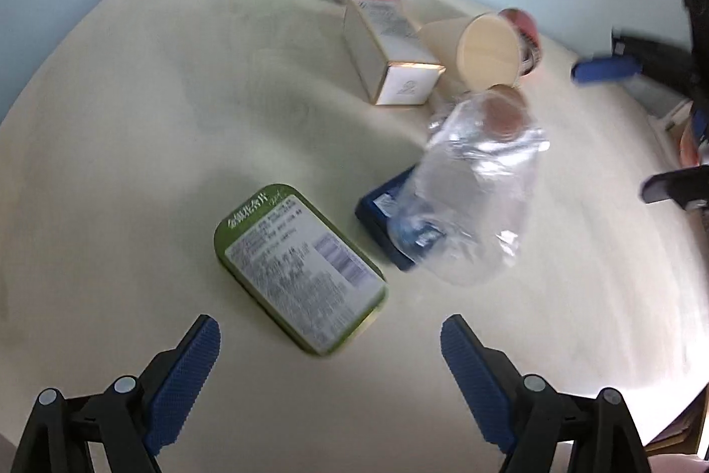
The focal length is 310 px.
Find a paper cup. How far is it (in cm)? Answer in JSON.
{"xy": [485, 48], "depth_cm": 18.8}
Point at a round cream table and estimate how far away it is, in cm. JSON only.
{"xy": [103, 169], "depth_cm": 19.2}
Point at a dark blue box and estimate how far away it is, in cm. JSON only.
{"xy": [379, 214], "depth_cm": 18.1}
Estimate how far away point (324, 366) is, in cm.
17.0
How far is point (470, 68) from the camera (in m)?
0.196
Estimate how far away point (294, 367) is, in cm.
16.7
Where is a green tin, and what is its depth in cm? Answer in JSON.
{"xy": [299, 267], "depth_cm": 16.1}
